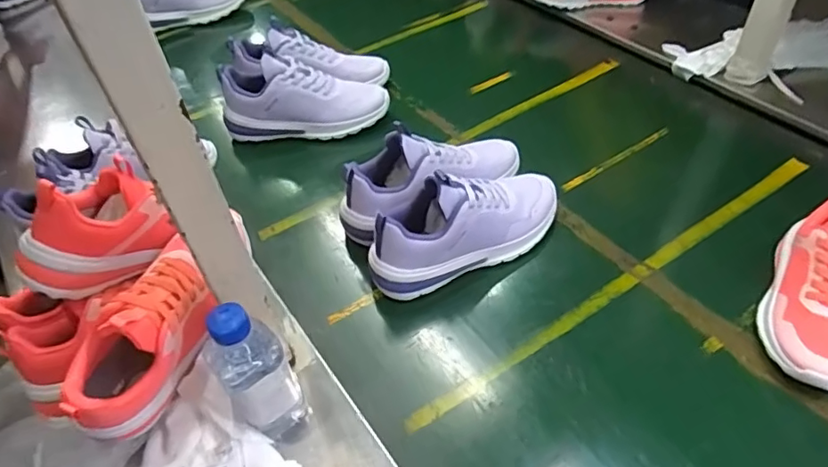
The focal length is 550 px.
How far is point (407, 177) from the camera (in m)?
0.693
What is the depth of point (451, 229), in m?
0.641
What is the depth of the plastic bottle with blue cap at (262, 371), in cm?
49.3
